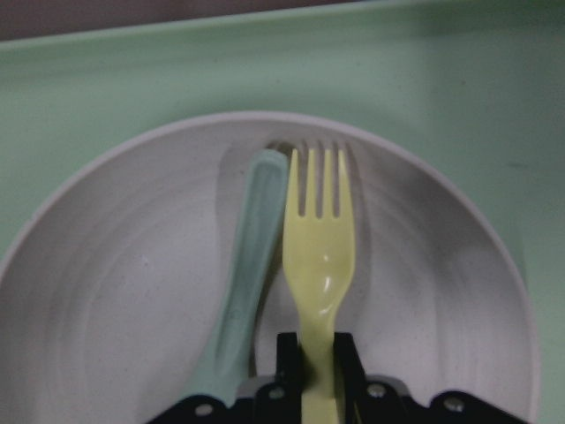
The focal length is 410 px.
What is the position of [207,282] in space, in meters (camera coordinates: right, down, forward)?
(-0.031, 0.028, 0.164)

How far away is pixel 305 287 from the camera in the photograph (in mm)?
147

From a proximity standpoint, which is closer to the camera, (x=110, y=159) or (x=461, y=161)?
(x=110, y=159)

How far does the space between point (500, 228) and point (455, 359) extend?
5.7 cm

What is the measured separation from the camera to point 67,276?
15.6 centimetres

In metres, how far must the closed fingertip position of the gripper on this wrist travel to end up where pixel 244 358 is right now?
0.03

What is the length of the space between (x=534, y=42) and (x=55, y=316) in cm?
21.2

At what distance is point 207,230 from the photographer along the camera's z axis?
161 mm

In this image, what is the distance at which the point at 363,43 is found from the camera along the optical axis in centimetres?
15.4

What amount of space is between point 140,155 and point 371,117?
0.283 ft

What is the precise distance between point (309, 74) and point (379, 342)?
111 millimetres

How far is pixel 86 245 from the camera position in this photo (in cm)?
15.4

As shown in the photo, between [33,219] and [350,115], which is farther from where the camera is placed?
[350,115]

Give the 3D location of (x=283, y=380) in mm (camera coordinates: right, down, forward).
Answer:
(0, 49, 122)

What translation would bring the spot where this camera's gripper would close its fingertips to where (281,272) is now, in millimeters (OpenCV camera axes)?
(-13, -34, 1)

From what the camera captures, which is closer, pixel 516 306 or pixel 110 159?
pixel 110 159

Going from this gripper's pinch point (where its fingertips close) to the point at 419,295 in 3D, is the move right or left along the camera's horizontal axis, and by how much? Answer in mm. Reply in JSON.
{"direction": "right", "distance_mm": 42}

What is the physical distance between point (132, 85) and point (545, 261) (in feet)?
0.59

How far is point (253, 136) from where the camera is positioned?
14.3cm

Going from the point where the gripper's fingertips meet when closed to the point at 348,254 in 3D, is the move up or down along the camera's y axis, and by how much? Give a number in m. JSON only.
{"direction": "up", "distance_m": 0.043}

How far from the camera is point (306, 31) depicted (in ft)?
0.50

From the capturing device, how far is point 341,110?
6.20 inches

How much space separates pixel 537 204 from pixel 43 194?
7.74 inches

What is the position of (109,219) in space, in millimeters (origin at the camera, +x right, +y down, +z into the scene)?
(-65, 2, 153)

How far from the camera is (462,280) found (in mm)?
159
